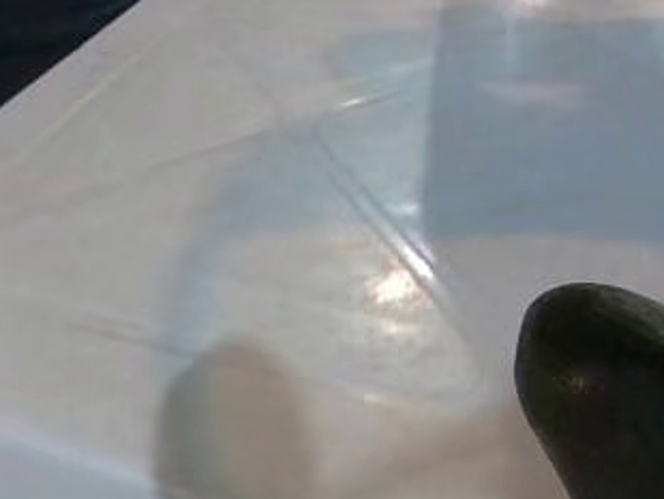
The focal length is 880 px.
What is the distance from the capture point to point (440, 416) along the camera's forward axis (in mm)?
157

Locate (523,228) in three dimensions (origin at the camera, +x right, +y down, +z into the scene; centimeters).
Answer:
(4.2, -0.5, 20.5)

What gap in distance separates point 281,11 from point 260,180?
0.412 ft

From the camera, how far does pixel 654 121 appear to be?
0.245 m

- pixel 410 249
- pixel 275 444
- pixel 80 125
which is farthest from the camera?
pixel 80 125

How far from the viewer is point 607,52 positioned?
0.927 ft

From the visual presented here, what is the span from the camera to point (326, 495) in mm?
143

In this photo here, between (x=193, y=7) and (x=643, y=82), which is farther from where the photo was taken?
(x=193, y=7)

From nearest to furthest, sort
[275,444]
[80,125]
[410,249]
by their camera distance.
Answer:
[275,444] < [410,249] < [80,125]

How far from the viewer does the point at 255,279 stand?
0.626ft

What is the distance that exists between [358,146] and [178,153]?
0.049 m

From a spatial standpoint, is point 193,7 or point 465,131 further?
point 193,7

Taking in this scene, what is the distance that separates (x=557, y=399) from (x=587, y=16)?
0.782ft

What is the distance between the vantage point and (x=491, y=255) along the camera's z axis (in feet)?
0.643

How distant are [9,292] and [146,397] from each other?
0.049 m

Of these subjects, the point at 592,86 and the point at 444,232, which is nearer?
the point at 444,232

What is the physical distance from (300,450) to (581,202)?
0.099 m

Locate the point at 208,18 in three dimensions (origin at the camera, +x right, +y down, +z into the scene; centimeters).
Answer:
(-4.7, -8.7, 32.7)

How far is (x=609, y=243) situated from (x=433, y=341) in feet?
0.169

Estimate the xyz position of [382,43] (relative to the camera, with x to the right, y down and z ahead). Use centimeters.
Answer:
(1.6, -6.8, 29.7)

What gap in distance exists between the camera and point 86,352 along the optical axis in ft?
0.561

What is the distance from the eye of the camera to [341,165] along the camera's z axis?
23.0 centimetres

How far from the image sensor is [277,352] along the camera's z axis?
17.1 cm
